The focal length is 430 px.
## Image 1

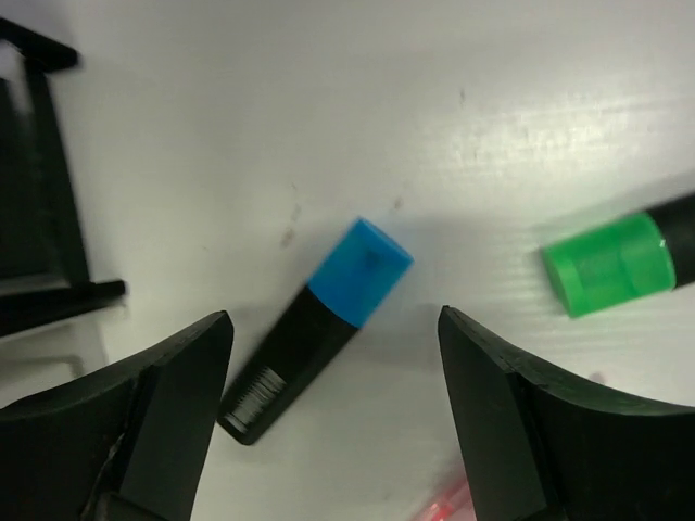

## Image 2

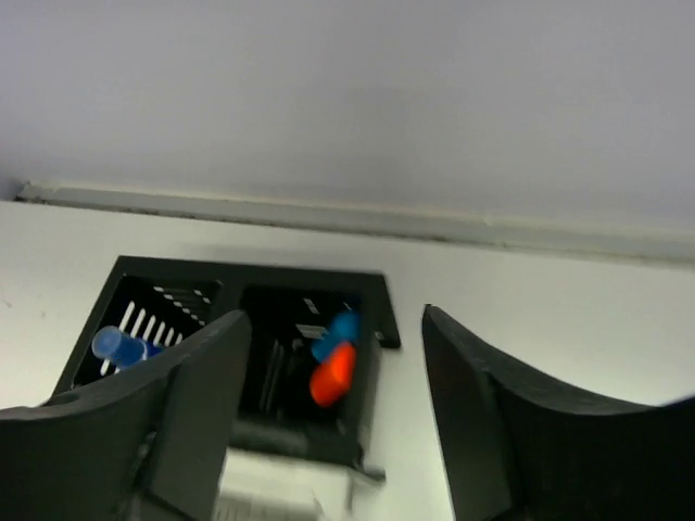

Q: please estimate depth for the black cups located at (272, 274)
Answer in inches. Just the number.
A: 10.5
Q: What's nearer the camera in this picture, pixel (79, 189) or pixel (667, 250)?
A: pixel (667, 250)
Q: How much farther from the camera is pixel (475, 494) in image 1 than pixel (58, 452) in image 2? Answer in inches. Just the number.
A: 2.2
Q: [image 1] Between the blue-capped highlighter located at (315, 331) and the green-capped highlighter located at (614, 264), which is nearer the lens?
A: green-capped highlighter
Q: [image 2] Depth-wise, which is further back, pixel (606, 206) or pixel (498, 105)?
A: pixel (606, 206)
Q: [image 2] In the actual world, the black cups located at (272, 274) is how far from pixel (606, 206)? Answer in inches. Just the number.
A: 11.8
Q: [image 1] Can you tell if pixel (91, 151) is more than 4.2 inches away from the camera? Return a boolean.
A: true
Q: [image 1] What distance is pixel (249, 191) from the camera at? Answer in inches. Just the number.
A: 6.9
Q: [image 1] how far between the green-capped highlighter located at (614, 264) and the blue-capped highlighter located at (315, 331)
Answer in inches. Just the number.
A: 4.1
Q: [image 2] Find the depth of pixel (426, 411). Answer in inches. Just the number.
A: 13.1
